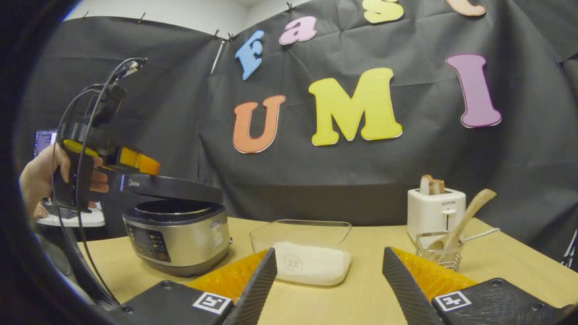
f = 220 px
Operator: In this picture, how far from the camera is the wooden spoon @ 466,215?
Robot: 28.6 cm, roughly.
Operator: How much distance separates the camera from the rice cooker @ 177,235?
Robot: Roughly 37.6 cm from the viewpoint.
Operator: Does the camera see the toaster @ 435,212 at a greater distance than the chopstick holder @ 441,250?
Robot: yes
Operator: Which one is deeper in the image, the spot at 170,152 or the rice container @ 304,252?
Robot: The spot at 170,152, I'd say.
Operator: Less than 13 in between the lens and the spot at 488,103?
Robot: no
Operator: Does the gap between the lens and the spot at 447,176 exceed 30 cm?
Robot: yes
